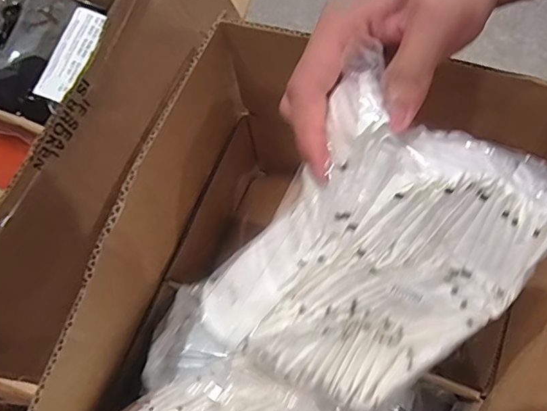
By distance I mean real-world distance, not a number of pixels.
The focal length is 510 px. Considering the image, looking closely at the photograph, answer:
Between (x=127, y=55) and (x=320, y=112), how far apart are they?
0.165 meters

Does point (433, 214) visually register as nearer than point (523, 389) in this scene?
Yes

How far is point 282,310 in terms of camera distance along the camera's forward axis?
0.278 m

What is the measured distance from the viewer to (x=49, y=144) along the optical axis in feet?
1.002

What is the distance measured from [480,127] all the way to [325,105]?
0.188 metres

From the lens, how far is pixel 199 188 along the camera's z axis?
1.471 ft

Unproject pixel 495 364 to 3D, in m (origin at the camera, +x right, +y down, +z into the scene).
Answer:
(0.174, 0.124, 0.390)

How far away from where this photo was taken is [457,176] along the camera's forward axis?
8.65 inches

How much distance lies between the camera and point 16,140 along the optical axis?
1.632 ft

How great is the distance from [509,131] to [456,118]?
38 millimetres

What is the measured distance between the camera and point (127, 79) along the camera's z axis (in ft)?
1.133

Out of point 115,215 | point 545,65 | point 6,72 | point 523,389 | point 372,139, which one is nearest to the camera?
point 372,139

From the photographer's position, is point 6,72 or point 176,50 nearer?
point 176,50

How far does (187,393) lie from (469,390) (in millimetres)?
217

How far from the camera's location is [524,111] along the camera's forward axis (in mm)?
348

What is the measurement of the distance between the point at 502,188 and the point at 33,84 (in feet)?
1.456

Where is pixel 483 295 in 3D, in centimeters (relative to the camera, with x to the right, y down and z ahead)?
(10.7, 4.6, 25.6)

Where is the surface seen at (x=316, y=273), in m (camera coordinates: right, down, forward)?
(0.021, 0.034, 0.254)

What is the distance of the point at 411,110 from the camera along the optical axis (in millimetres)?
233

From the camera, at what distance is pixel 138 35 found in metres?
0.350

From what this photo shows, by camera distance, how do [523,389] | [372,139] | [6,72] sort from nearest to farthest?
[372,139] → [523,389] → [6,72]

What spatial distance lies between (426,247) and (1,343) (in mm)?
256

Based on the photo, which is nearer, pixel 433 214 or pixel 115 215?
pixel 433 214
